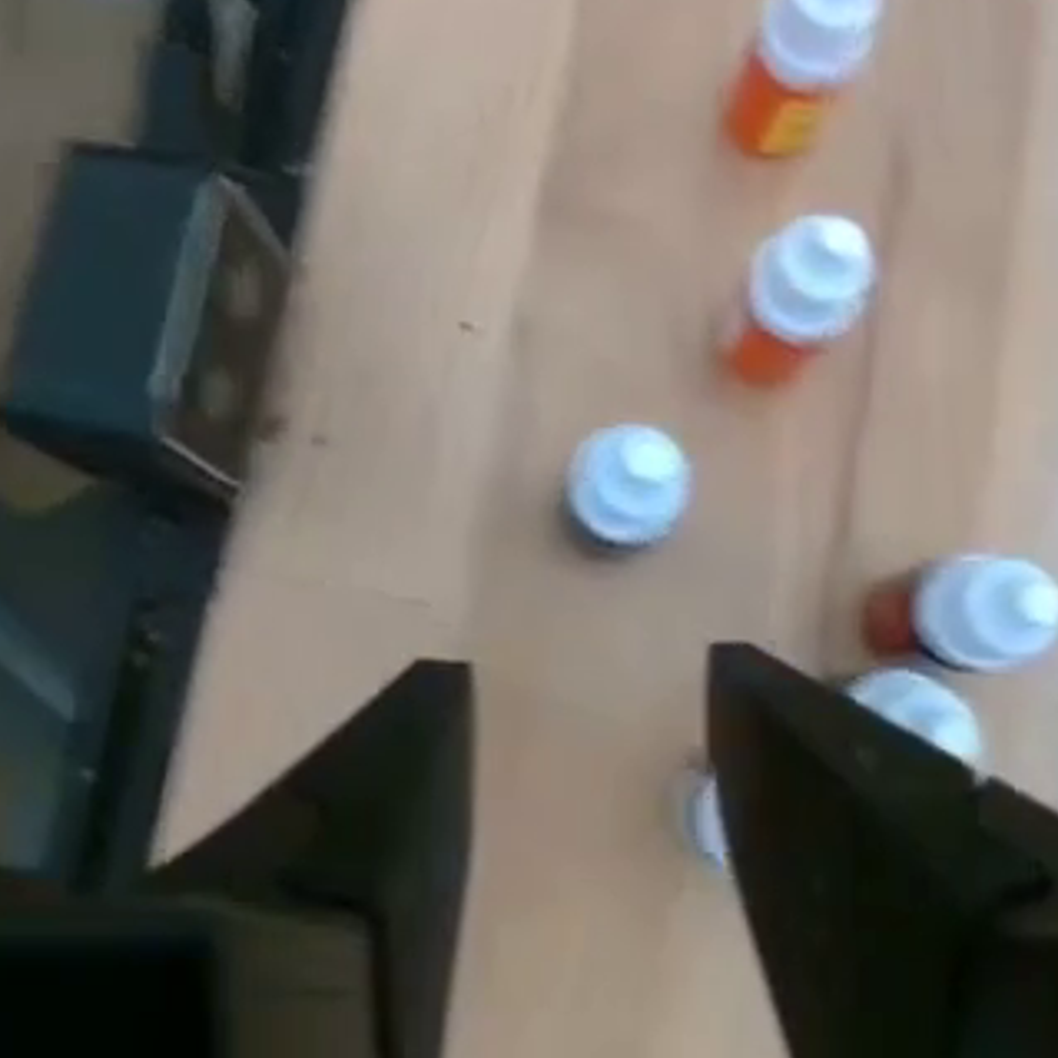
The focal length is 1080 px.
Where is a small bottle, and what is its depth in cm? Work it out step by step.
Position in the image: (810, 48)
Endpoints: (760, 29), (859, 67)
Size in pixels = √((859 - 760)² + (67 - 29)²) = 106 px
Real size ≈ 1.8 cm
Depth = focal length · real size / size in pixels = 1080 · 1.8 / 106 = 18.3 cm
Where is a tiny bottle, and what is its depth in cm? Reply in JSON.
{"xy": [923, 691], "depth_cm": 16.0}
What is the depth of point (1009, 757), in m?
0.194
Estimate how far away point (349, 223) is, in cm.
21.0
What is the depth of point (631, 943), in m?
0.188
